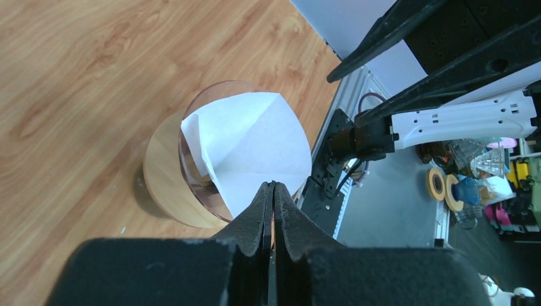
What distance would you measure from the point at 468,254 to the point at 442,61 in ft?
11.593

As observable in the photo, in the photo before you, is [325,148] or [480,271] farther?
[480,271]

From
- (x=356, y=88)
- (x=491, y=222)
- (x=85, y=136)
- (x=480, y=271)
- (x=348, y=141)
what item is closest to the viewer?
(x=85, y=136)

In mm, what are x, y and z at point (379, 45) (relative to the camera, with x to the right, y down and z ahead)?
(64, -68, 170)

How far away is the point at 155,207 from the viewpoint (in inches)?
14.25

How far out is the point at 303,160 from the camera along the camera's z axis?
234 mm

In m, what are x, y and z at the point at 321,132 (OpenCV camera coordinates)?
(0.100, -0.051, 0.597)

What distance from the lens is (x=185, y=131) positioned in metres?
0.179

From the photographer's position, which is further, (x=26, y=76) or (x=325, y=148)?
(x=325, y=148)

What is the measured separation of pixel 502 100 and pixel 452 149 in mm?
413

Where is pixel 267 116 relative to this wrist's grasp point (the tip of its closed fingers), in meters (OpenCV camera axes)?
(-0.005, -0.048, 0.067)

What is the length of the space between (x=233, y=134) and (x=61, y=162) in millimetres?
244

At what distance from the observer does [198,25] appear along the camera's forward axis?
1.528ft

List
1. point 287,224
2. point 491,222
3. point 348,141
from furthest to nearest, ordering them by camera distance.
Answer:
1. point 491,222
2. point 348,141
3. point 287,224

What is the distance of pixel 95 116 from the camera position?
34.3 centimetres

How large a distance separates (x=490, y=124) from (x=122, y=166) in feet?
1.749

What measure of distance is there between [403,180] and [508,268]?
4.113 meters

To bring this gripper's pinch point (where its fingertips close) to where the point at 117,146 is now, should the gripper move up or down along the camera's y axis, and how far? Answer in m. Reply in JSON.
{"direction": "up", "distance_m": 0.029}

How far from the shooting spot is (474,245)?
3069mm

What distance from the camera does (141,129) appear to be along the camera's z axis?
14.69 inches

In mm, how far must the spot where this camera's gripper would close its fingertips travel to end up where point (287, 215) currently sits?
52

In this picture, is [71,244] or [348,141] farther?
[348,141]

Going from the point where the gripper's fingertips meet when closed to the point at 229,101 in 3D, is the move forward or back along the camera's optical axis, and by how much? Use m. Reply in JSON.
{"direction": "forward", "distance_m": 0.044}

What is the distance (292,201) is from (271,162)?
10.4 cm

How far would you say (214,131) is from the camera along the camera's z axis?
184 mm

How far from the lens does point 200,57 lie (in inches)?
17.87

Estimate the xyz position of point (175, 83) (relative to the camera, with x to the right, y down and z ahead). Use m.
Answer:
(-0.151, -0.109, 0.418)
